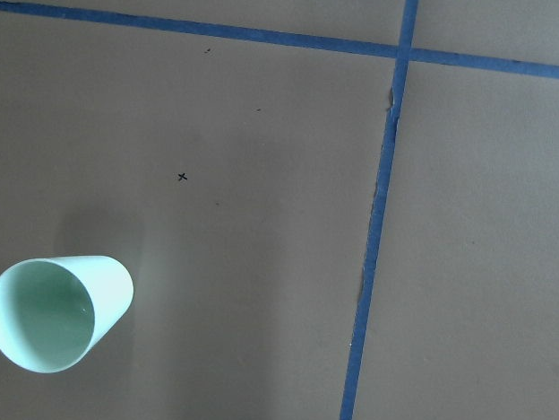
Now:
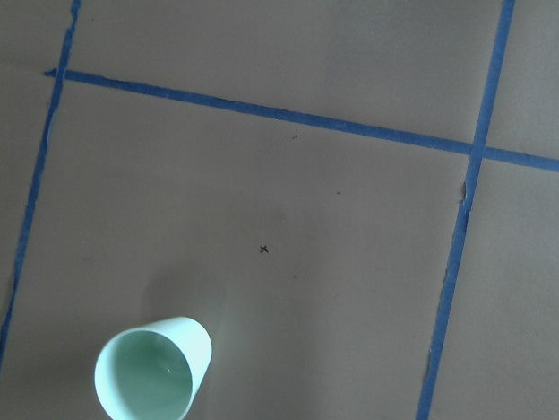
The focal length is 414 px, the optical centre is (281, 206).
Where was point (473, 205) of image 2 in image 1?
[401, 112]
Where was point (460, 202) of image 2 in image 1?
[387, 110]
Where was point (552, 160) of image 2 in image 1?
[481, 57]
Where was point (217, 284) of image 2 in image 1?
[135, 219]
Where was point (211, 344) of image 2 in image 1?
[132, 281]
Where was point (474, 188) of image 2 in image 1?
[401, 94]
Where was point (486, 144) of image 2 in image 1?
[413, 45]
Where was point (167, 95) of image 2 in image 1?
[63, 14]
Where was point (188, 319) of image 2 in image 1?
[105, 257]
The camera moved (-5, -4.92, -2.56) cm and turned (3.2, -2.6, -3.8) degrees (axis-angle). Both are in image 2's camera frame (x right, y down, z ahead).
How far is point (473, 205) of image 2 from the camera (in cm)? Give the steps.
Same point in image 1: (401, 112)
Lens distortion: small
Corrected for the turn = (401, 112) rotated by (-3.2, 2.6, 3.8) degrees = (426, 144)
Parallax in y = 144 - 205 = -61 px
Pixels from centre = 144 - 206 = -62 px
Depth = (focal length * move down - pixels from centre * move ahead) / parallax = (414 * (-4.92) - (-62) * (-2.56)) / (-61) = (-2036.88 - 158.72) / (-61) = -2195.6 / (-61) = 36.0 cm
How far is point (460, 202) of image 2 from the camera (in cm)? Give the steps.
Same point in image 1: (387, 110)
Lens distortion: small
Corrected for the turn = (387, 110) rotated by (-3.2, 2.6, 3.8) degrees = (411, 141)
Parallax in y = 141 - 202 = -61 px
Pixels from centre = 141 - 206 = -65 px
Depth = (focal length * move down - pixels from centre * move ahead) / parallax = (414 * (-4.92) - (-65) * (-2.56)) / (-61) = (-2036.88 - 166.4) / (-61) = -2203.28 / (-61) = 36.1 cm
